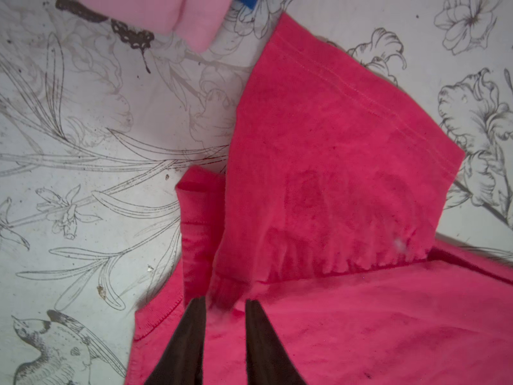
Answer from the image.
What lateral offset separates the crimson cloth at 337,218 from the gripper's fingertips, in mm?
Right 89 mm.
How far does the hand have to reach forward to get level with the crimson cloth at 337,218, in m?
0.083 m.
